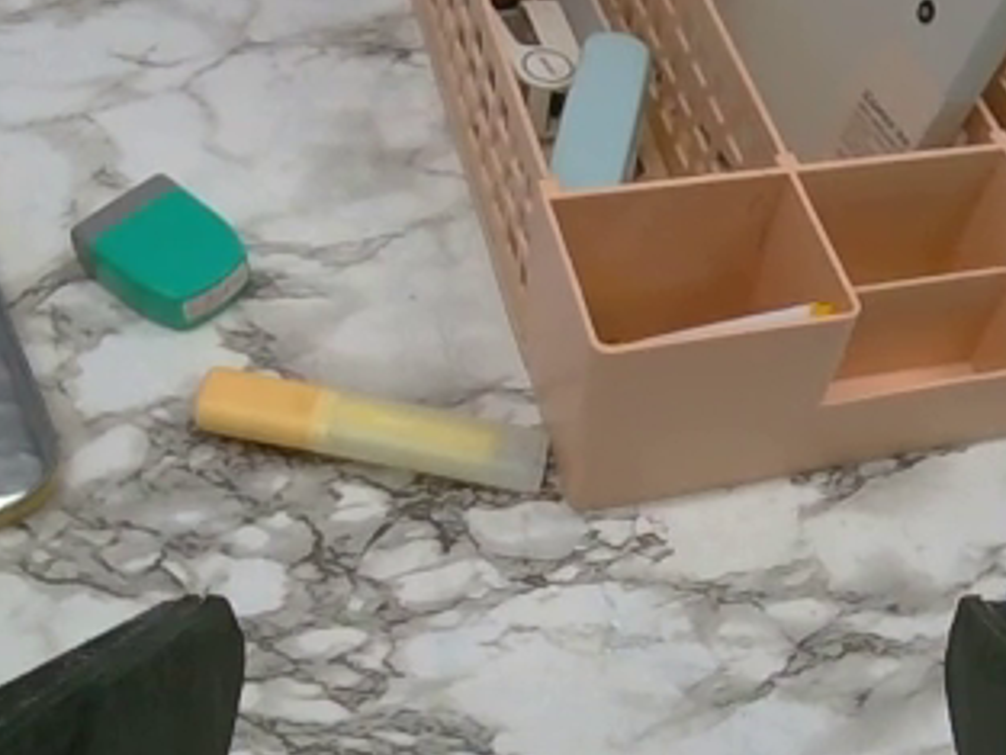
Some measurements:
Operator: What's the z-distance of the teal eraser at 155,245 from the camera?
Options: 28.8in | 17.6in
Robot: 17.6in
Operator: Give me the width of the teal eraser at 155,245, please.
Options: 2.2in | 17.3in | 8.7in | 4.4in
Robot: 2.2in
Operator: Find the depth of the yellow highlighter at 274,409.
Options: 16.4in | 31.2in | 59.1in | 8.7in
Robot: 16.4in
